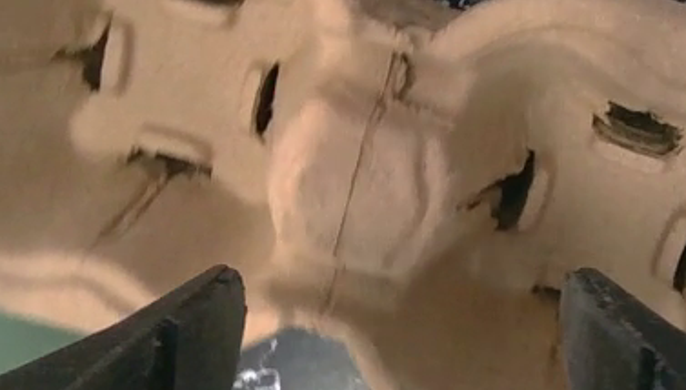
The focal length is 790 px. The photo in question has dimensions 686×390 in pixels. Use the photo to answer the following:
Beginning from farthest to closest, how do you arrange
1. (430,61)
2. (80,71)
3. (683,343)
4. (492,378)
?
(80,71)
(492,378)
(430,61)
(683,343)

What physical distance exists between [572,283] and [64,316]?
117 millimetres

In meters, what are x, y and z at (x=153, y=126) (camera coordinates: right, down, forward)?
(-0.049, -0.018, 0.213)

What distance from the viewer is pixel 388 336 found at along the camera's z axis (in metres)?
0.175

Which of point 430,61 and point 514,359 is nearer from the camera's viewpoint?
point 430,61

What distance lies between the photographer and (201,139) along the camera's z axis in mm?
212

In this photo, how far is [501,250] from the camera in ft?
0.652

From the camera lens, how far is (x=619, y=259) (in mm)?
191

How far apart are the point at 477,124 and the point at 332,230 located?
0.039 metres

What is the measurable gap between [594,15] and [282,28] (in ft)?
0.269

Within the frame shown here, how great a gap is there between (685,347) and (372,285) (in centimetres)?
8.3

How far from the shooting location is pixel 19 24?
190mm

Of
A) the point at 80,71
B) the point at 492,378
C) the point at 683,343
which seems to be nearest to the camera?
the point at 683,343

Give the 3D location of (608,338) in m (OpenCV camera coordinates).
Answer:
(0.038, 0.020, 0.108)

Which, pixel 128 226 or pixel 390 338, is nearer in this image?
pixel 390 338

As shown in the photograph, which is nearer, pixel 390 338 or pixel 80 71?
pixel 390 338

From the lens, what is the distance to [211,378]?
0.443ft

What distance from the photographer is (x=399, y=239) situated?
6.48 inches

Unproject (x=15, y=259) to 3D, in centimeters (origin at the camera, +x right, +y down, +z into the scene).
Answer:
(-7.4, 1.5, 19.0)

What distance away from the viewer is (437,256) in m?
0.174

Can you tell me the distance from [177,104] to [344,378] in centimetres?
12.7

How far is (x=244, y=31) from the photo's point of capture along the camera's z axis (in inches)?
7.87

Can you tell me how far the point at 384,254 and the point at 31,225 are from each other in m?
0.088
